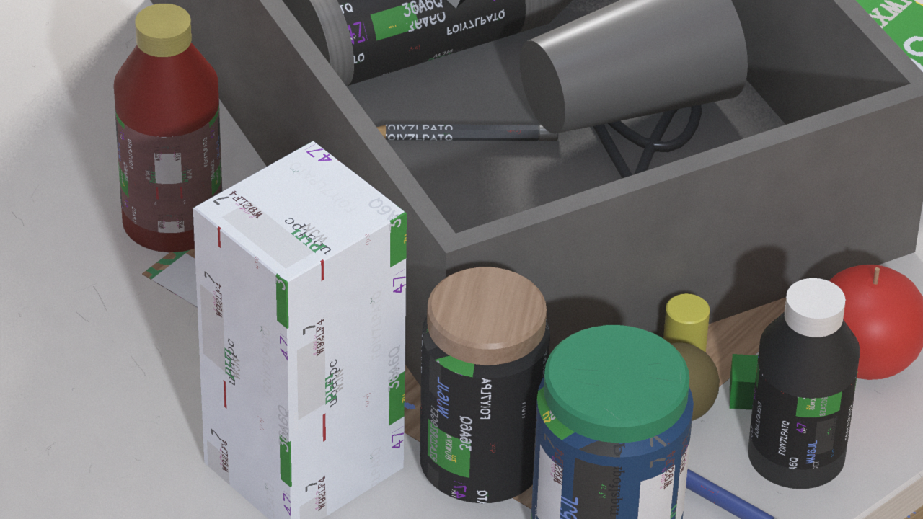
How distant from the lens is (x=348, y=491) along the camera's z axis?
70.58 inches

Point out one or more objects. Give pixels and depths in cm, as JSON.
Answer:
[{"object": "pencil", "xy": [466, 132], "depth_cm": 200.1}, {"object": "jar", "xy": [482, 383], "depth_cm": 173.2}]

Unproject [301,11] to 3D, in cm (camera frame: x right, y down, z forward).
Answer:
(-9.4, -14.5, 201.3)

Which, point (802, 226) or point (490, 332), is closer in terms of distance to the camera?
point (490, 332)

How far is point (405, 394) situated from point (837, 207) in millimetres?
260

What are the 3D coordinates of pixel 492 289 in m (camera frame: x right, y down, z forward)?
(0.016, 0.015, 1.748)

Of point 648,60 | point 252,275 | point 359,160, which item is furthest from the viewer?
point 648,60

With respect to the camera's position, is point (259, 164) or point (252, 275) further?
point (259, 164)

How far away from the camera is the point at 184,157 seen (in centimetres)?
189.0

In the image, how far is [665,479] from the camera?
172.0 cm

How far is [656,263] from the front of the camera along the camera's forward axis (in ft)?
6.062

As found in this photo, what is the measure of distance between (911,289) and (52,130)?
1.691 ft

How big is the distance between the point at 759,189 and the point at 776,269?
69 millimetres

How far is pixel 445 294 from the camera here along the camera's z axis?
174.4 centimetres

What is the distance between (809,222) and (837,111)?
7.0 centimetres

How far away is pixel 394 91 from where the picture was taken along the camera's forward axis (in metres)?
2.038

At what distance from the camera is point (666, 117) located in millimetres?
2016

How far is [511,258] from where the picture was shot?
179.0 cm
